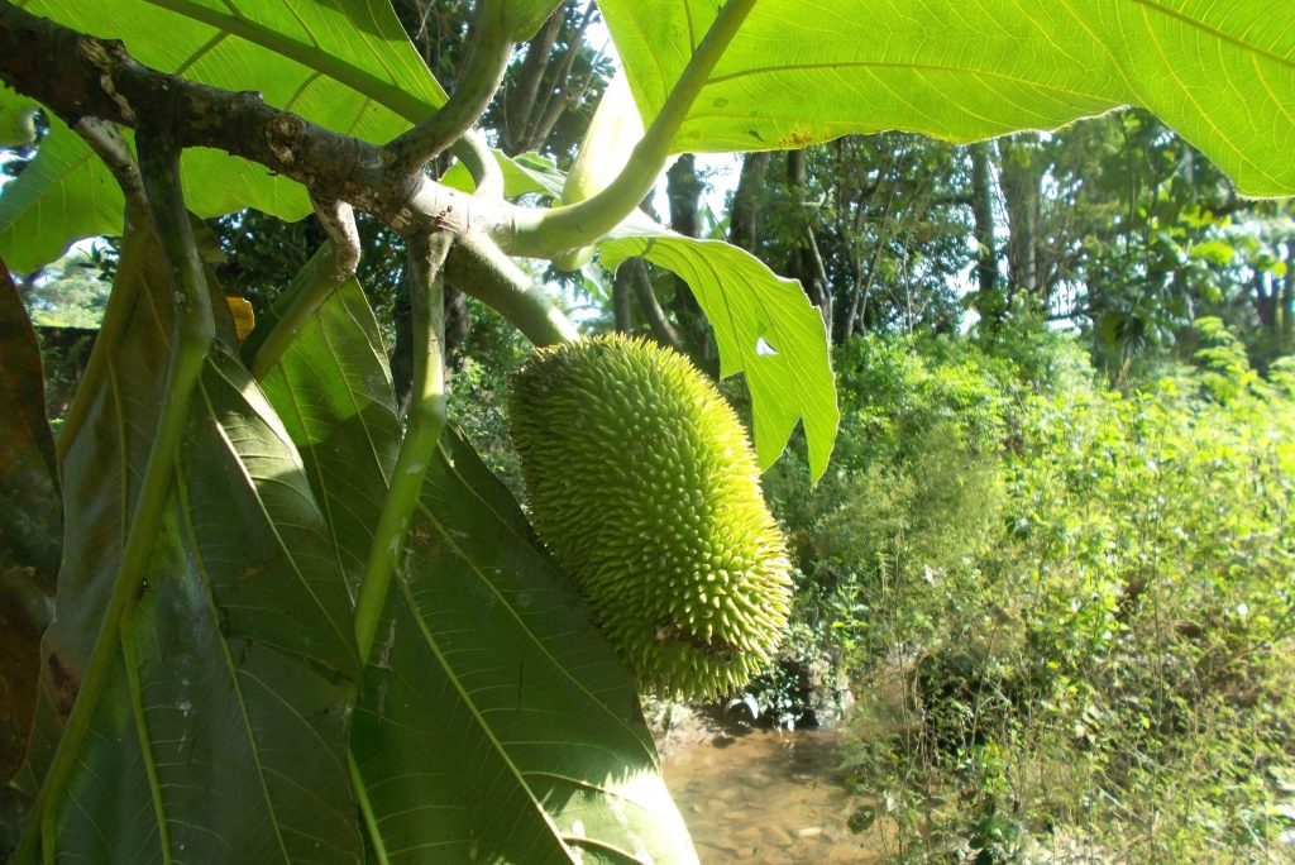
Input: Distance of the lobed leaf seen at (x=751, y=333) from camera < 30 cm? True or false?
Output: false
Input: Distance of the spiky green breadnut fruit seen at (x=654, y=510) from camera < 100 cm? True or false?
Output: true
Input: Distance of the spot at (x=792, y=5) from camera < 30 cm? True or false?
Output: false
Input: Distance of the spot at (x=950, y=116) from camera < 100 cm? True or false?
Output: true
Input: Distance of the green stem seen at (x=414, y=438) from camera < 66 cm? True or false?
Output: true
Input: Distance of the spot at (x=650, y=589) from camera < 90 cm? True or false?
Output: true
